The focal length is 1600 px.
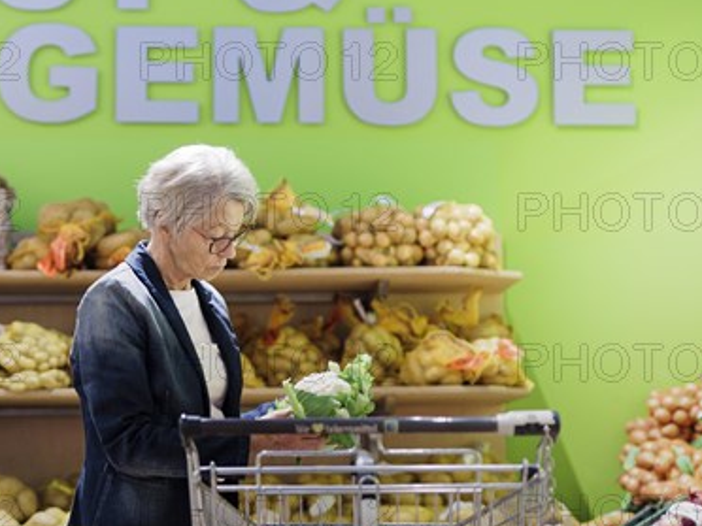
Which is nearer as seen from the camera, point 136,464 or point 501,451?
point 136,464

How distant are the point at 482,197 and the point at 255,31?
124cm

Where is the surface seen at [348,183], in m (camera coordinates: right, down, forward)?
(-0.01, -0.35, 6.98)

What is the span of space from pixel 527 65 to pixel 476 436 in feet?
5.52

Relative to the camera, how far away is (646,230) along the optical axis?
23.2 feet

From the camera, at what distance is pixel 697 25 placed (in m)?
7.18

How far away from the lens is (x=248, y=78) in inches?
276

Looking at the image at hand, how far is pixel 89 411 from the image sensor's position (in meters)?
3.71

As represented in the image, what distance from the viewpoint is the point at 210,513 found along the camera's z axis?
9.66 ft

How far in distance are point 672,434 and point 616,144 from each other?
1.31 metres

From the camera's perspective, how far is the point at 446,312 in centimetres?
657

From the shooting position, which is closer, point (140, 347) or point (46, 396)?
point (140, 347)

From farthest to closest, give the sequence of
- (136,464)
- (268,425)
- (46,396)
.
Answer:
(46,396) → (136,464) → (268,425)

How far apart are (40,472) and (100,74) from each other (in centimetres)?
175

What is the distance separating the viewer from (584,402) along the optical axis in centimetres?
698

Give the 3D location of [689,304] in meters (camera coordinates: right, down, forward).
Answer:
(1.49, 0.18, 7.06)

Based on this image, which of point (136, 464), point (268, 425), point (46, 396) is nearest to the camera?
point (268, 425)

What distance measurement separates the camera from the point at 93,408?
365cm

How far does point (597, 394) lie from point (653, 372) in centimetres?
27

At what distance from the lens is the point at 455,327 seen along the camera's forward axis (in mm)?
6571

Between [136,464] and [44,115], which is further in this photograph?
[44,115]

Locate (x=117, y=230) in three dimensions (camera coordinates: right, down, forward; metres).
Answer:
(-0.97, -0.13, 6.63)

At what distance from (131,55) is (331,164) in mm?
1001
